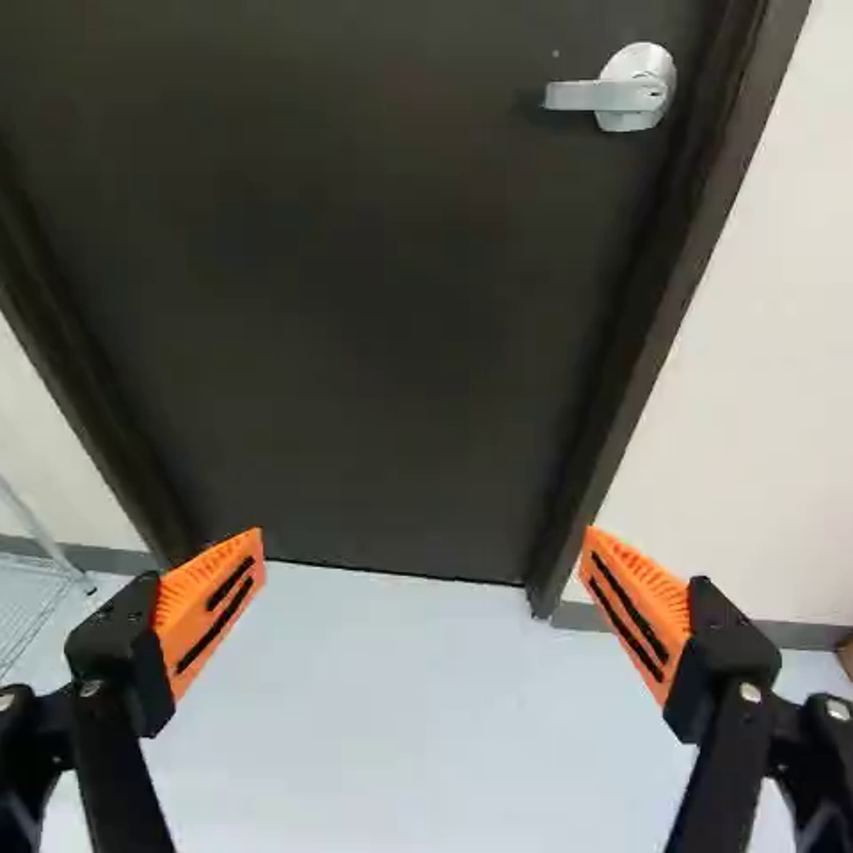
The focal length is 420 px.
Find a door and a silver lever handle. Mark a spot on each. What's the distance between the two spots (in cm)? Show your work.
Door: pixel (327, 302), depth ≈ 67.2 cm
Silver lever handle: pixel (613, 91), depth ≈ 45.7 cm
Difference in the image plane ≈ 39.2 cm
Depth difference = 67.2 - 45.7 = 21.5 cm
Straight-line distance = sqrt(difference in the image plane^2 + depth difference^2) = sqrt(39.2^2 + 21.5^2) = 44.7 cm
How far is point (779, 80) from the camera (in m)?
0.39
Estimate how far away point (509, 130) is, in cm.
51.2
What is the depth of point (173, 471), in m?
0.96
